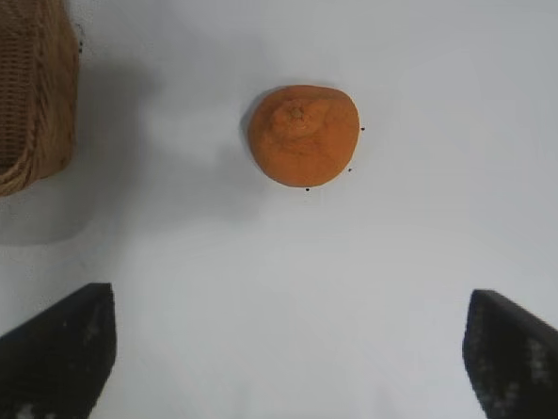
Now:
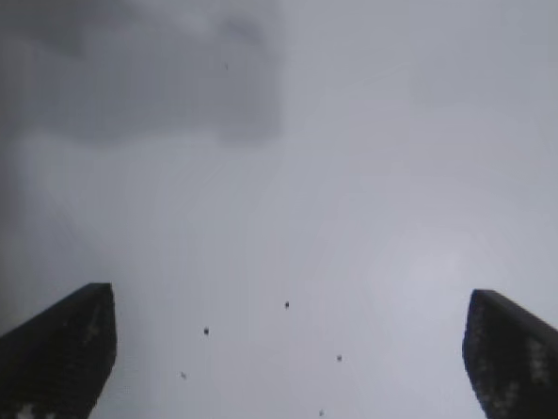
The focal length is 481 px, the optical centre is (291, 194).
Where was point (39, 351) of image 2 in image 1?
on the gripper
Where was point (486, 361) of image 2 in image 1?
on the gripper
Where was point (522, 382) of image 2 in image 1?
on the gripper
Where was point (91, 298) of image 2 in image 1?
on the gripper
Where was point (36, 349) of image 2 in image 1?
on the gripper
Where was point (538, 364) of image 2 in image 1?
on the gripper
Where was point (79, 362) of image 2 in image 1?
on the gripper
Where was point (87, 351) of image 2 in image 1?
on the gripper
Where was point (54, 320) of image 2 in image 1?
on the gripper
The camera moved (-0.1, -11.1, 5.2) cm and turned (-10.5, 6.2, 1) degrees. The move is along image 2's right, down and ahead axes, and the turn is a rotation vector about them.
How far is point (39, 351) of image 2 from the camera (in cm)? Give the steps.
Same point in image 1: it moves with the camera, so can't triangulate
Depth ≈ 8.7 cm
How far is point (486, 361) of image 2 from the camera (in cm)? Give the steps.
Same point in image 1: it moves with the camera, so can't triangulate
Depth ≈ 11.1 cm
